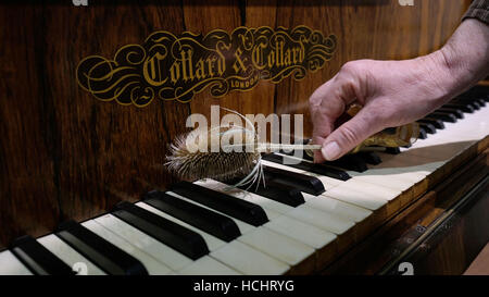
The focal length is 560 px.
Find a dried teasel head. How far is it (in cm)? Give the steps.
Position in the image: (217, 155)
Edges: (166, 157), (259, 152)
Size in pixels = sqrt((259 - 166)^2 + (157 - 152)^2) = 93 px
Real size: about 8.3 cm
Distance from the camera = focal length * real size / size in pixels = 560 * 8.3 / 93 = 50.0 cm
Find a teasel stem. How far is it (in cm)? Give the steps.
Position in the image: (275, 147)
Edges: (223, 147), (321, 147)
Size in pixels = 321 - 223 = 98 px
Real size: about 9.2 cm
Distance from the camera = focal length * real size / size in pixels = 560 * 9.2 / 98 = 52.6 cm
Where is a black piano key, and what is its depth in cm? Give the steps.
Position in the image: (195, 215)
Edges: (146, 195), (240, 234)
Size in pixels = sqrt((240 - 146)^2 + (234 - 195)^2) = 102 px
Real size: about 8.6 cm
Distance from the camera = focal length * real size / size in pixels = 560 * 8.6 / 102 = 47.2 cm
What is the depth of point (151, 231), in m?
0.457
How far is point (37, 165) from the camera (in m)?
0.450
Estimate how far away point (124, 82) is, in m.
0.488
